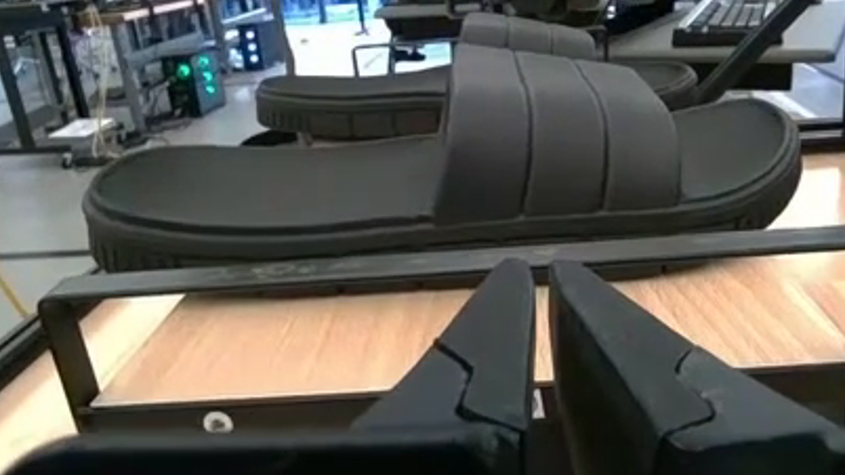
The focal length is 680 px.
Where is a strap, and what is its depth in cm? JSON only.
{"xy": [560, 125], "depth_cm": 18.4}
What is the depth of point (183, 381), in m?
0.17
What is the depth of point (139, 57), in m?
3.62
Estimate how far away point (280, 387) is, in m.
0.16
